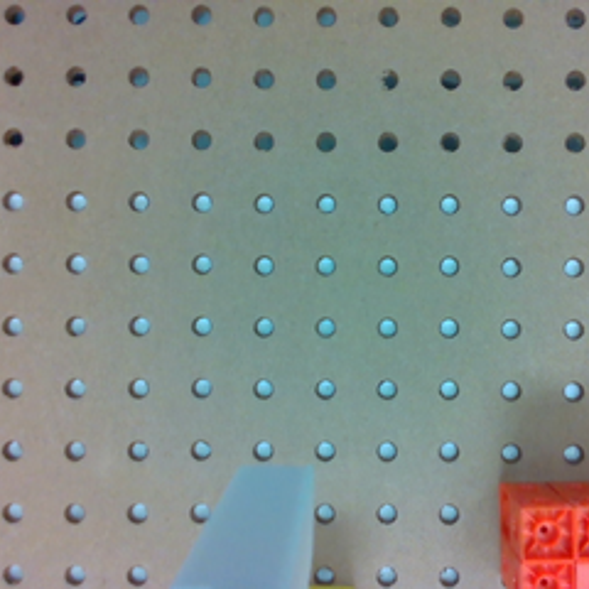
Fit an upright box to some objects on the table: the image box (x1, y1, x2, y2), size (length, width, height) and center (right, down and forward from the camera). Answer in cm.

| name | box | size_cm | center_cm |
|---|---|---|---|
| red plastic cube block | [501, 483, 574, 560] | [2.2, 2.1, 3.7] | [9.1, 8.4, 28.5] |

